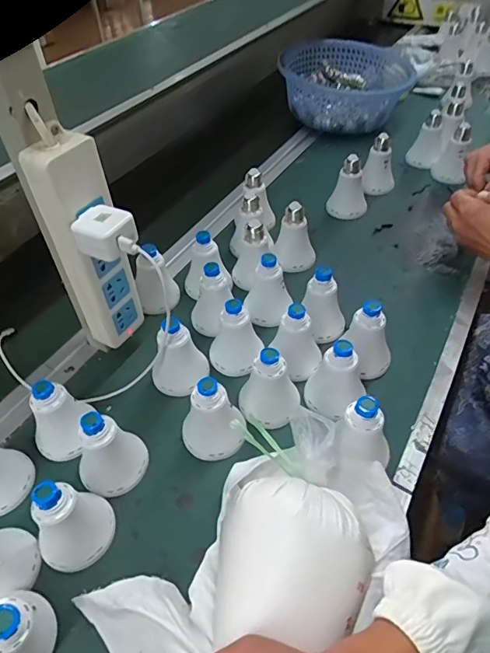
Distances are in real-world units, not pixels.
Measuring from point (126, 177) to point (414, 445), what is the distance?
0.736 m

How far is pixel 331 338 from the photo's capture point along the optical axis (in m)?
0.545

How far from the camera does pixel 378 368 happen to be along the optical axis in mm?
505

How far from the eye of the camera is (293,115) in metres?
0.999

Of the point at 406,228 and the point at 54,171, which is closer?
the point at 54,171

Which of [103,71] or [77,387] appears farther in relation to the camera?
[103,71]

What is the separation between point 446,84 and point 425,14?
0.584 m

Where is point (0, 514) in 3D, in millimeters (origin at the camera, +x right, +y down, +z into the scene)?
(-226, 174, 416)

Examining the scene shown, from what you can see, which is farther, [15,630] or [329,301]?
[329,301]

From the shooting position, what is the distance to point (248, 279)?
0.603m

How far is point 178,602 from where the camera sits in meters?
0.351

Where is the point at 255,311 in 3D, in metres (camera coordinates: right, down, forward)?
(0.013, -0.019, 0.569)

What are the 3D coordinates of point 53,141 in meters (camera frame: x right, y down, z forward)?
(-0.154, -0.149, 0.362)

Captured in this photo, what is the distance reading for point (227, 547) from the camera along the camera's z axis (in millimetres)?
344

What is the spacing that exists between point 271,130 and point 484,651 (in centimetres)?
95.8

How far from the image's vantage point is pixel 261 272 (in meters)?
0.544

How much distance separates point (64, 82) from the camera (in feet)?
5.796

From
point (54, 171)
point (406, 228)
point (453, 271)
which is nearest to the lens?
point (54, 171)

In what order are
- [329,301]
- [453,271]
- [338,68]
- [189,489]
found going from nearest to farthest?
[189,489] → [329,301] → [453,271] → [338,68]

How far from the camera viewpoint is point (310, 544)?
1.029ft

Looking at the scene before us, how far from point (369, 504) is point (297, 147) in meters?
0.747

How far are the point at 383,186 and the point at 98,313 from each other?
1.812 feet

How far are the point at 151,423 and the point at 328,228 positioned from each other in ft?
1.428
